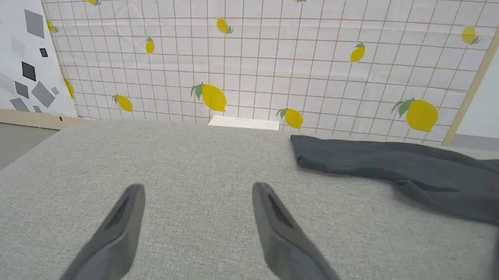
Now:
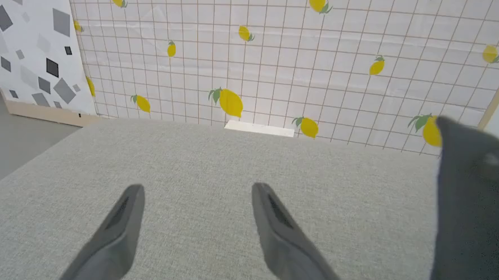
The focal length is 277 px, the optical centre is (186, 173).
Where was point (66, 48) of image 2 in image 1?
[41, 50]
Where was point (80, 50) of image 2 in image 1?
[56, 52]
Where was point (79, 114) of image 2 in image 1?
[60, 117]
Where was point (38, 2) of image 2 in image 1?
[9, 4]
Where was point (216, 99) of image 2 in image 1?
[199, 95]
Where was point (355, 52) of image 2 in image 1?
[335, 40]
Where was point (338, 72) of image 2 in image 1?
[319, 61]
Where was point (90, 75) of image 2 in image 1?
[69, 76]
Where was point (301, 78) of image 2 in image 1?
[283, 69]
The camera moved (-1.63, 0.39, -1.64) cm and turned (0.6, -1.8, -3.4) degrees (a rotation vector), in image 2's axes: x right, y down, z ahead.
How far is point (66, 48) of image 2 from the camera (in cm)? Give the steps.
Same point in image 1: (41, 50)
Lens distortion: small
Without the rotation = (41, 50) rotated by (-0.6, 1.8, 3.4) degrees = (60, 47)
Shift in x = 60 - 66 = -6 px, too small to triangulate
Depth by eye ≈ 105.0 cm
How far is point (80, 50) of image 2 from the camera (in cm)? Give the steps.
Same point in image 1: (56, 52)
Lens distortion: small
Without the rotation = (56, 52) rotated by (-0.6, 1.8, 3.4) degrees = (74, 50)
Shift in x = 74 - 80 = -6 px, too small to triangulate
Depth by eye ≈ 104.0 cm
